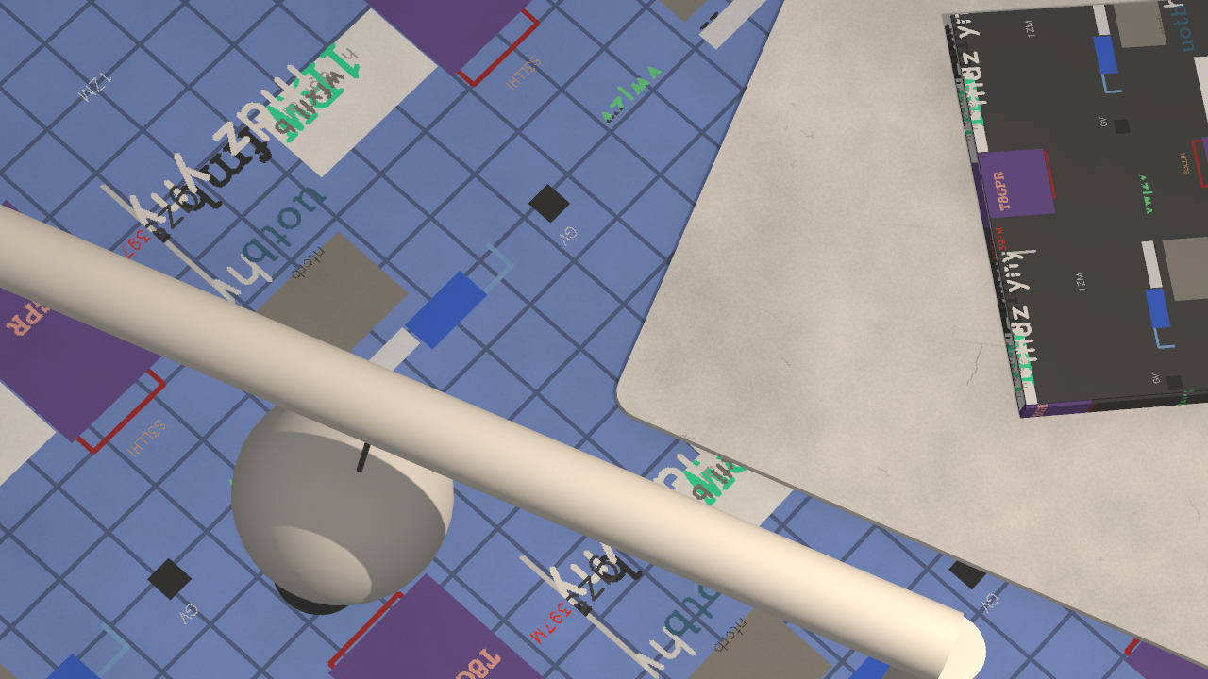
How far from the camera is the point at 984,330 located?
151.3 centimetres

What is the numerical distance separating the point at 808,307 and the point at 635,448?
0.246ft

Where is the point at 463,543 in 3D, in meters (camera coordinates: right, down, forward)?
(-0.043, 0.063, 1.460)

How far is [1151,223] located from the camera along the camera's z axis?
5.010 feet

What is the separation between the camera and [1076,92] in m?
1.541

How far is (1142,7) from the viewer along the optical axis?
5.109 feet

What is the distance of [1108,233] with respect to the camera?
152.3 cm

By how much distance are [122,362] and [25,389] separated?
3.1 centimetres

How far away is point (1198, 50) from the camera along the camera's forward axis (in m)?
1.554

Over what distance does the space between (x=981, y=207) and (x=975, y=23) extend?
6.3cm

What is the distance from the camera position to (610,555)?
1466 mm

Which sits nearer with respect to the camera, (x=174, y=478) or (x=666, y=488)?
(x=666, y=488)

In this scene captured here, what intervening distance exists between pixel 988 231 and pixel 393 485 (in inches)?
15.25

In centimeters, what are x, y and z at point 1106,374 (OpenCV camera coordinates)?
(16.0, 1.1, 150.4)

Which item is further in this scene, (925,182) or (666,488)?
(925,182)

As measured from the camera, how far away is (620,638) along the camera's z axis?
1.456 m

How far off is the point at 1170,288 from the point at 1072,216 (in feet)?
0.128

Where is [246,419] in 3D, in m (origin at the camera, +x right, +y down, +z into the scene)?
(-0.111, 0.025, 1.464)

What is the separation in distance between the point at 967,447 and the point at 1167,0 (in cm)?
17.4

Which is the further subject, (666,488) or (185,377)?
(185,377)

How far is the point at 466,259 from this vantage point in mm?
1496
